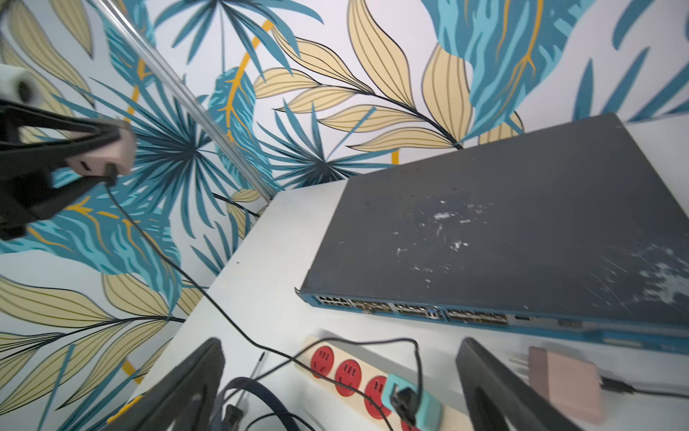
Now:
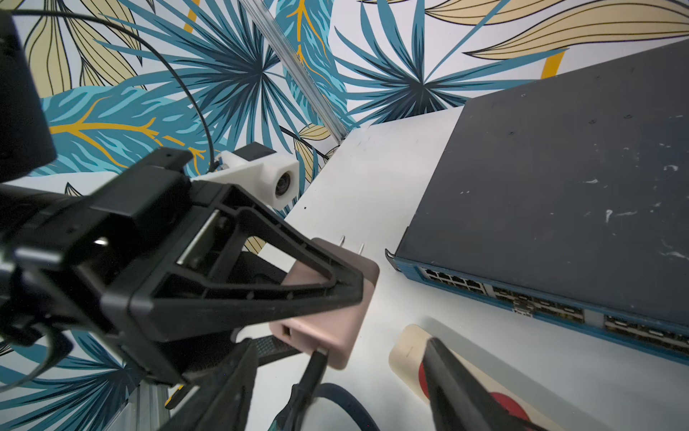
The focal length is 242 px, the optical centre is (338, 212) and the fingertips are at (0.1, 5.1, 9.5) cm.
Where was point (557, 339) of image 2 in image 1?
[386, 325]
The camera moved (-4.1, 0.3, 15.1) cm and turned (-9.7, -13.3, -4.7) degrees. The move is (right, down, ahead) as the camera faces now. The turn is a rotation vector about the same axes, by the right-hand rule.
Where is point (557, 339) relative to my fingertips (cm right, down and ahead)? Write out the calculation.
Same point in image 1: (386, 325)
Lens distortion: small
Corrected for the turn = (386, 325) rotated by (9.7, 13.3, 4.7) degrees = (435, 290)
Shift in x = 435 - 557 = -122 px
Pixels from centre = 435 - 338 = 97 px
Depth = (focal length * move right - pixels from centre * move ahead) / shift = (242 * (-4.1) - 97 * 15.1) / (-122) = (-992.2 - 1464.7) / (-122) = -2456.9 / (-122) = 20.1 cm
Right of the camera ≈ 18.3 cm
Down from the camera ≈ 9.9 cm
From the fingertips = (right, down, depth) - fingertips = (18.3, 9.9, 20.1) - (0.1, 5.1, 9.5) = (18.2, 4.8, 10.6) cm
Between the fingers? no
